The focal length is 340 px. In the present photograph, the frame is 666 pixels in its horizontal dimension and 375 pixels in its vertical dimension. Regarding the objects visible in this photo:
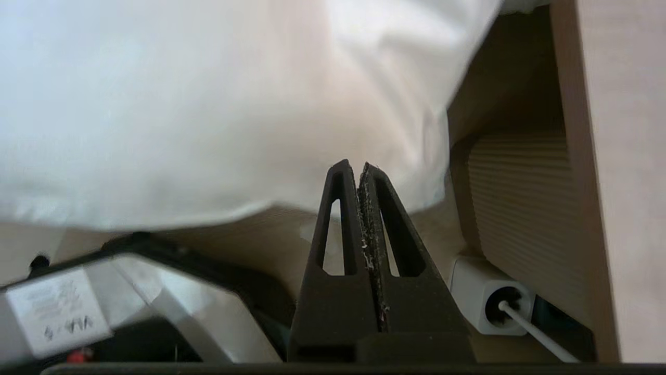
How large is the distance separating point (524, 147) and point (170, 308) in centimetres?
54.1

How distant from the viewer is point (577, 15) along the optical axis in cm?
17.8

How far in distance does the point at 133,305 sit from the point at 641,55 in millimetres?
549

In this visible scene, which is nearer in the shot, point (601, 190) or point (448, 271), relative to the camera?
point (601, 190)

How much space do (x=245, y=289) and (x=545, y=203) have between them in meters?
0.428

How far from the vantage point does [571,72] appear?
185mm

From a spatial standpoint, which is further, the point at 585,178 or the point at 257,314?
the point at 257,314

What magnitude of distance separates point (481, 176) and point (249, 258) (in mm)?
499

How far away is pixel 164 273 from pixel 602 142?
18.44 inches

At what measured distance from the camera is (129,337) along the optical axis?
0.442 m

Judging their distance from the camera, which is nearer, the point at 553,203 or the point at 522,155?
the point at 553,203

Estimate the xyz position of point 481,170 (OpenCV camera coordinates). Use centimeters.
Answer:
(26.0, -3.0, 59.5)

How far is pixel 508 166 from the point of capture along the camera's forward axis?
0.518 m

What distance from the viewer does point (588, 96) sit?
7.25 inches

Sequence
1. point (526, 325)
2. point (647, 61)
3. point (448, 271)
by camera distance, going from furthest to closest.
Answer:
point (448, 271) > point (526, 325) > point (647, 61)

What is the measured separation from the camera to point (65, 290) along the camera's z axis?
0.427 m

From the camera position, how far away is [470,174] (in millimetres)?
634

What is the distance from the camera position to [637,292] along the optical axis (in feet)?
0.644

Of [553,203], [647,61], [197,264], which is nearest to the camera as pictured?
[647,61]

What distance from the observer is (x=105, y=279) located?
42.9cm

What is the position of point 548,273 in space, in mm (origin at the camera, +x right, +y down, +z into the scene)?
(294, 118, 459)

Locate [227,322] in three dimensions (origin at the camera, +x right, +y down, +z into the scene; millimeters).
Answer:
(-146, 184, 454)

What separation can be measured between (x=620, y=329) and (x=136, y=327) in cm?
50.8
